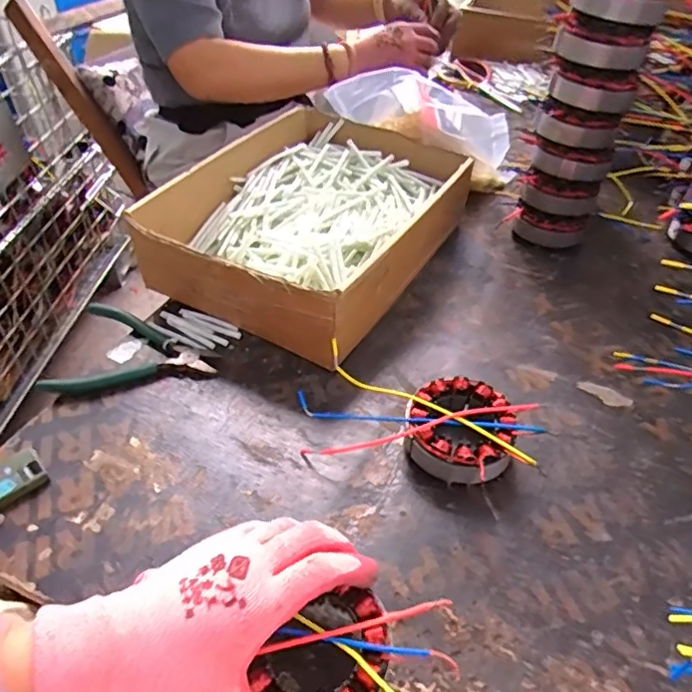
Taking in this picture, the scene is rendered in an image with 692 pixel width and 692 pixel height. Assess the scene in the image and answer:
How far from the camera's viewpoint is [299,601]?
30.8 centimetres

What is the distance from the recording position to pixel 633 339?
580mm

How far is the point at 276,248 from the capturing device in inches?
23.49

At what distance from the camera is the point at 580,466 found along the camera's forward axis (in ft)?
1.54

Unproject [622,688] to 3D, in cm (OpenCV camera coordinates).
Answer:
(16.7, 20.6, 35.1)

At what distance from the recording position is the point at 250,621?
29.5 centimetres

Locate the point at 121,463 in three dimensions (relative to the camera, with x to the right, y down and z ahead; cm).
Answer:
(-17.6, 9.2, 45.6)

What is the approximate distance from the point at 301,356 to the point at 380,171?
0.921 ft

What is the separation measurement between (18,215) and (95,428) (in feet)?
2.44

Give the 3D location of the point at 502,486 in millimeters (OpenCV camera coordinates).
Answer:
(119, 107, 446)

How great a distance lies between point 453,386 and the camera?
480 mm

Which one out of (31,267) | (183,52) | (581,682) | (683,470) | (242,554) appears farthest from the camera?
(31,267)

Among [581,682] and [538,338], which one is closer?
[581,682]

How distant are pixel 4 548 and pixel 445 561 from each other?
0.31 meters

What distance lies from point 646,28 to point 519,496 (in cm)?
45.5

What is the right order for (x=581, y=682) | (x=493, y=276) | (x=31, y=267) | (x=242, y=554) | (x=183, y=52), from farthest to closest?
(x=31, y=267)
(x=183, y=52)
(x=493, y=276)
(x=581, y=682)
(x=242, y=554)

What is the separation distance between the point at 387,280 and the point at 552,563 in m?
0.28

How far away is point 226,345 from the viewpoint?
55.6 centimetres

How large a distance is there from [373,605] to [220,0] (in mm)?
836

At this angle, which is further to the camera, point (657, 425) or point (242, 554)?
point (657, 425)

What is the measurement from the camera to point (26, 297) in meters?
1.09

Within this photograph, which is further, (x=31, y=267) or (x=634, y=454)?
(x=31, y=267)

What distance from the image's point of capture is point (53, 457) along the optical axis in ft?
1.50
